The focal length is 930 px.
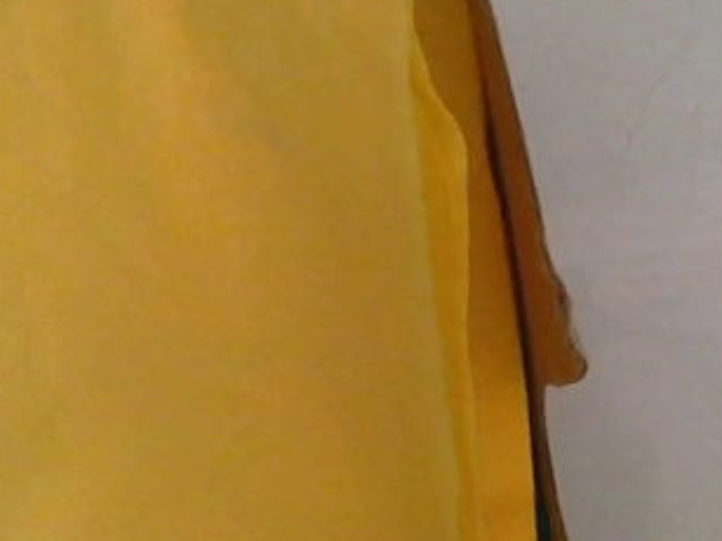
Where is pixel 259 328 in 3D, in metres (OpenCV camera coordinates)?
(-0.017, 0.010, 0.159)

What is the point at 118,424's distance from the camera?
165 millimetres

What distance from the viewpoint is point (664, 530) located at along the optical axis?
5.92 inches

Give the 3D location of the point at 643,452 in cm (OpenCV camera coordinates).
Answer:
(4.8, 3.1, 15.2)

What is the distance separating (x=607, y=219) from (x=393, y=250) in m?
0.038

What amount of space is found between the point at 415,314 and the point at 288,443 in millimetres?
32

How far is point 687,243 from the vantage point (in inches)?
6.02

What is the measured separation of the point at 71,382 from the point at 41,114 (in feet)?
0.157

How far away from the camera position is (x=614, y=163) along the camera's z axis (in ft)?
0.510

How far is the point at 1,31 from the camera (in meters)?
0.173

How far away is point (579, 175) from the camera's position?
15.6 cm

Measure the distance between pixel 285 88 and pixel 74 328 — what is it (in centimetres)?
5.6

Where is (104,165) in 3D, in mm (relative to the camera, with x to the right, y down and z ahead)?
(-44, -18, 168)

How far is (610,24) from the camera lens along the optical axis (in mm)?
157

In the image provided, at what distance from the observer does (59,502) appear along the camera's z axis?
6.55 inches

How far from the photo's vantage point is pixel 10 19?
17.2 centimetres

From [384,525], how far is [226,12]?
0.089 m

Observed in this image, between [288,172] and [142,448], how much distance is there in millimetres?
54
